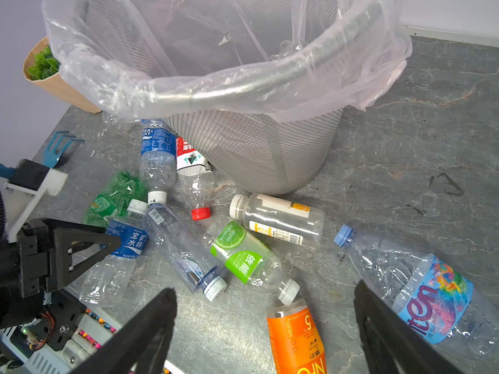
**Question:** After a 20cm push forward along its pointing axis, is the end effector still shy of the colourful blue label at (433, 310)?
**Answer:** No.

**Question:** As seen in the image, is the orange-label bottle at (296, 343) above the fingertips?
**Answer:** No.

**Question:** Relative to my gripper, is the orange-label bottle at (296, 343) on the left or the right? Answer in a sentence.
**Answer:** For the orange-label bottle at (296, 343), it's right.

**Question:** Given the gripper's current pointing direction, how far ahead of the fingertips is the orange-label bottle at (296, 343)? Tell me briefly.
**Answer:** Around 8.7cm forward.

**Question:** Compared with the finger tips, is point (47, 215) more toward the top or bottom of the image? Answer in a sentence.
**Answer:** Point (47, 215) is closer to the top edge than the finger tips.

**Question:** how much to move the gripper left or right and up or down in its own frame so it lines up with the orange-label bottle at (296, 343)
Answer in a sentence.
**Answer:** Shift 4.1cm right and 20.2cm down.

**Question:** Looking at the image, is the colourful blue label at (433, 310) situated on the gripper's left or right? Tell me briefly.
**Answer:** Right for the colourful blue label at (433, 310).

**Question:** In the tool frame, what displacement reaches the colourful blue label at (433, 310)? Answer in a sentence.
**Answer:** It's 20.7cm right, 16.1cm down and 9.8cm forward.

